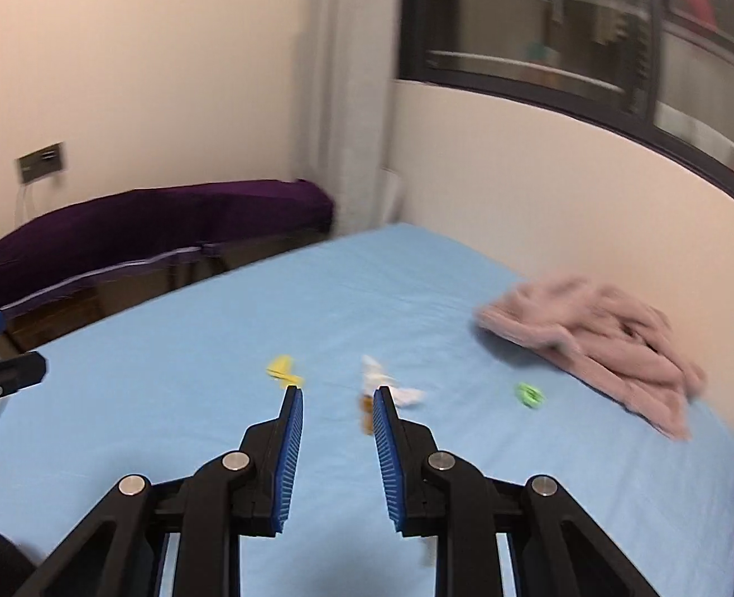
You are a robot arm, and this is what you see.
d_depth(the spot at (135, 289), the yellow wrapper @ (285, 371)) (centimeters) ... 52.1
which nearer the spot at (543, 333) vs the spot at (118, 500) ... spot at (118, 500)
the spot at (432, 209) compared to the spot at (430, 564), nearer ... spot at (430, 564)
